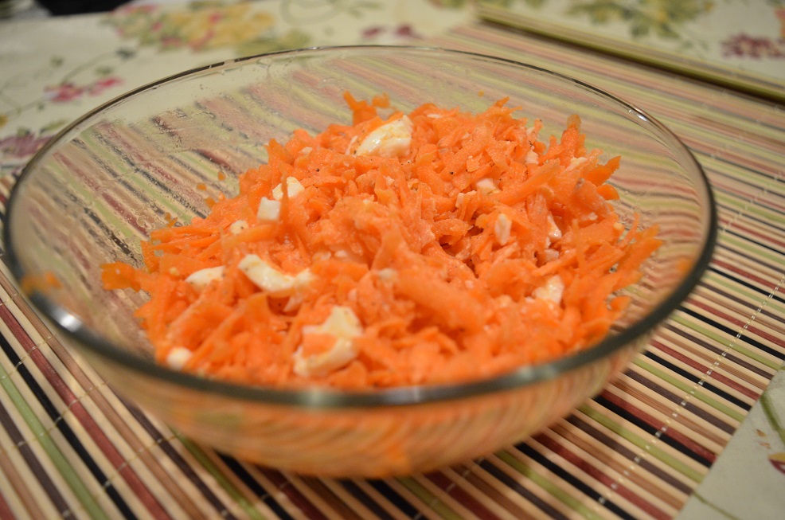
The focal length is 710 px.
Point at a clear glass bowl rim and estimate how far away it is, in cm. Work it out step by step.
Location: (375, 393)
Opposite edges: (17, 279), (704, 269)
Apparent size = sqrt((704 - 17)**2 + (279 - 269)**2) = 687 px
Actual size ~ 16.4 cm
Distance = focal length * actual size / apparent size = 710 * 16.4 / 687 = 16.9 cm
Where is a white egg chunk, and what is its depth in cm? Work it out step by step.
Location: (273, 276)
Opposite edges: (237, 265), (305, 286)
Apparent size = sqrt((305 - 237)**2 + (286 - 265)**2) = 71 px
Actual size ~ 2.2 cm
Distance = focal length * actual size / apparent size = 710 * 2.2 / 71 = 22.0 cm
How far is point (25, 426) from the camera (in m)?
0.227
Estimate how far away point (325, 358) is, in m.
0.195
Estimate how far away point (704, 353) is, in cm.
25.1
